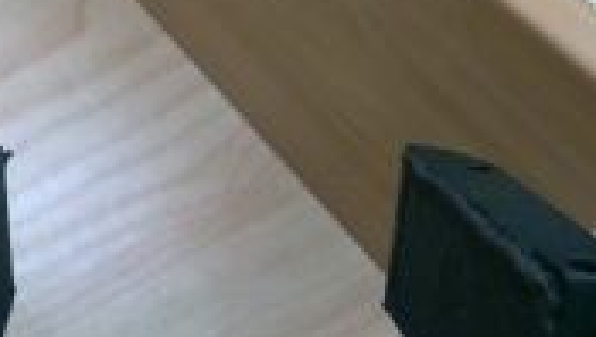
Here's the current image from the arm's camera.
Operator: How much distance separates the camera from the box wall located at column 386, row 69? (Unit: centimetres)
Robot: 15
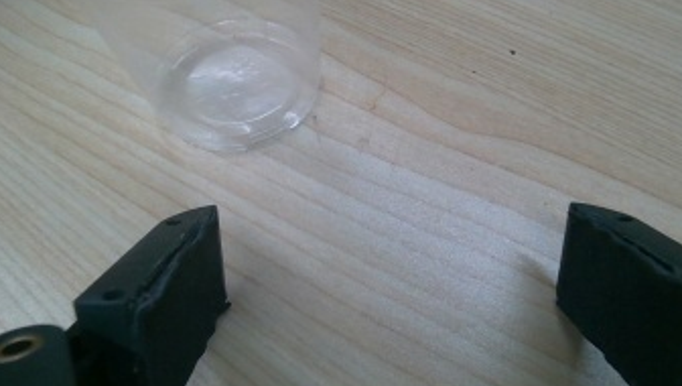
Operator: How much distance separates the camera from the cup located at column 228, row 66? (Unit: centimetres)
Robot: 14
